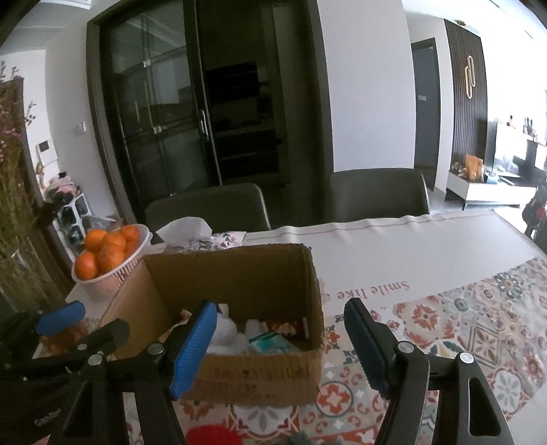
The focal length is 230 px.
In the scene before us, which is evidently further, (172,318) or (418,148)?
(418,148)

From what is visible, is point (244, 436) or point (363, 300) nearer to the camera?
point (244, 436)

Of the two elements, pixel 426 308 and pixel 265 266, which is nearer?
pixel 265 266

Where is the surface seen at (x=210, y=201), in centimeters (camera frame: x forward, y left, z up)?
(61.9, 17.4, 5.9)

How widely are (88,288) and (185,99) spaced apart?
4.193 ft

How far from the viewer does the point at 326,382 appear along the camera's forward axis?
244 mm

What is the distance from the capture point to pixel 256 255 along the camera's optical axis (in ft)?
0.915

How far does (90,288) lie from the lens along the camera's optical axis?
15.42 inches

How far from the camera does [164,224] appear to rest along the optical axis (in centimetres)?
62.4

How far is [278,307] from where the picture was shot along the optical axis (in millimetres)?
317

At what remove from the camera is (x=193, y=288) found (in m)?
0.307

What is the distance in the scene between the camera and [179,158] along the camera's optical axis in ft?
4.693

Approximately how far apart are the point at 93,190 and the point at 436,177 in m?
3.682

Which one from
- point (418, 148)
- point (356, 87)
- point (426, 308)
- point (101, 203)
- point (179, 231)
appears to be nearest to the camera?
point (426, 308)

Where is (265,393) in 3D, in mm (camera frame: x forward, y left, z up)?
(189, 10, -177)

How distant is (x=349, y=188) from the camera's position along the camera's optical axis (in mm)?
643

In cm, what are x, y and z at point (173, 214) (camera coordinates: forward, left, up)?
(62.4, 29.3, 2.7)

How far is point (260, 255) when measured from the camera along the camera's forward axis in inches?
10.98

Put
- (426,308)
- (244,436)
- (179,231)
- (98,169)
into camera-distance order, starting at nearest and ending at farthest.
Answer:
(244,436)
(426,308)
(179,231)
(98,169)

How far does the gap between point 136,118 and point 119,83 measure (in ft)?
1.118

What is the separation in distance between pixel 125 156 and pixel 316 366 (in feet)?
5.863

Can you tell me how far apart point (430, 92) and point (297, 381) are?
316.9 centimetres

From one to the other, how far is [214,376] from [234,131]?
150.2 centimetres
